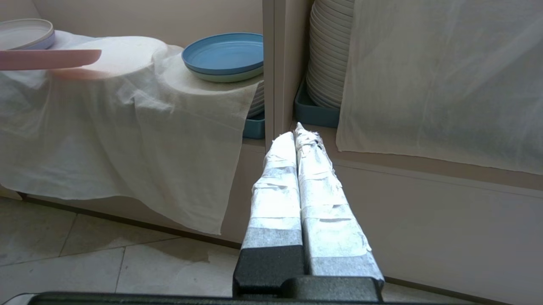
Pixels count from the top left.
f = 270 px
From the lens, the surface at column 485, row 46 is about 38.1 cm away.
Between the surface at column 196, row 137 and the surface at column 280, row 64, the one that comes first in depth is the surface at column 280, row 64.
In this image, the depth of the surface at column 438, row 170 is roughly 44.0 cm.
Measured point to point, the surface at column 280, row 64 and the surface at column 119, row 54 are 42.6 cm apart.
